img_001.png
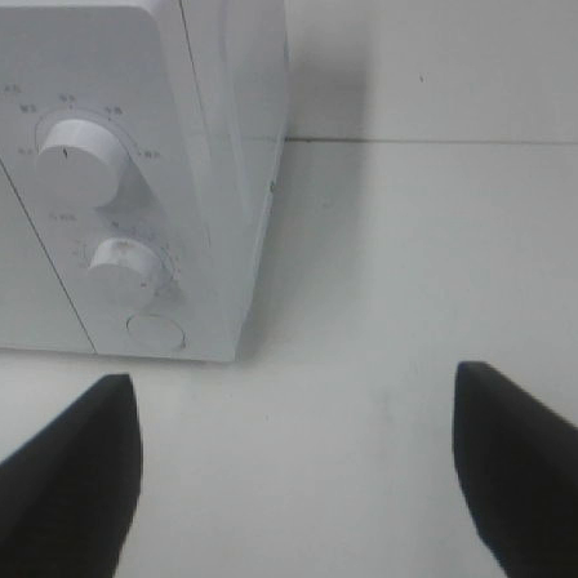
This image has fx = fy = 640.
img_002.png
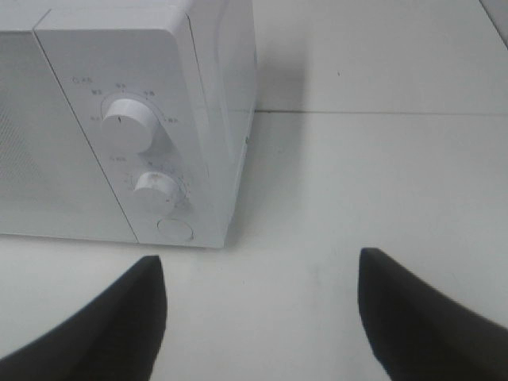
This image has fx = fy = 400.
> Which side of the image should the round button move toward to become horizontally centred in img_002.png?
Right
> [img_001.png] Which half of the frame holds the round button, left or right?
Left
